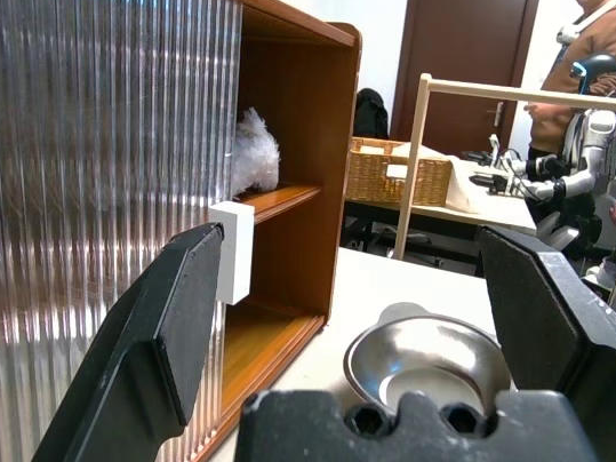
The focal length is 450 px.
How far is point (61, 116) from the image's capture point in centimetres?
18.8

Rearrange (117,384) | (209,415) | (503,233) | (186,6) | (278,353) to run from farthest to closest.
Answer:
(278,353), (209,415), (186,6), (503,233), (117,384)

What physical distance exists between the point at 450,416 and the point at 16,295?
0.186m

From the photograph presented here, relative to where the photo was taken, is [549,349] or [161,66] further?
[161,66]

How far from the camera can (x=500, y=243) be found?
0.100 metres

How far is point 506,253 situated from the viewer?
0.096 meters

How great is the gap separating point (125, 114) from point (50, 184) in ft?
0.163

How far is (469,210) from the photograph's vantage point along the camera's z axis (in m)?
1.121

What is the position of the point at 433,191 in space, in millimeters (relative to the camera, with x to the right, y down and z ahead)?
(323, -102, 1143)

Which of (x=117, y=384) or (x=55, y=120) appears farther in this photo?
(x=55, y=120)

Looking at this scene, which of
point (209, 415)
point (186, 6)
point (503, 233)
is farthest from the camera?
point (209, 415)

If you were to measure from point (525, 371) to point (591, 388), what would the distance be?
0.015 meters

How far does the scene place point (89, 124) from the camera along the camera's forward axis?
7.92 inches

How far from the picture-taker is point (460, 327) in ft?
1.481

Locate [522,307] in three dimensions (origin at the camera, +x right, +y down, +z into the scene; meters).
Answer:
(0.042, 0.015, 0.087)

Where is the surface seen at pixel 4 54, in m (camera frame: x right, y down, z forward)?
(-0.111, -0.064, 0.163)

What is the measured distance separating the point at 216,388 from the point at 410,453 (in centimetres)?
29.9

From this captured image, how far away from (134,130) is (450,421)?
20.6cm

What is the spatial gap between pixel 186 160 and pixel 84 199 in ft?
0.218

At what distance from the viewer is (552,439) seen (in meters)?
0.058

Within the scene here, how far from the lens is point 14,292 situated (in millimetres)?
185

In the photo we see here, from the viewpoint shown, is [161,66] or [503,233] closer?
[503,233]

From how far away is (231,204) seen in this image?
0.284m
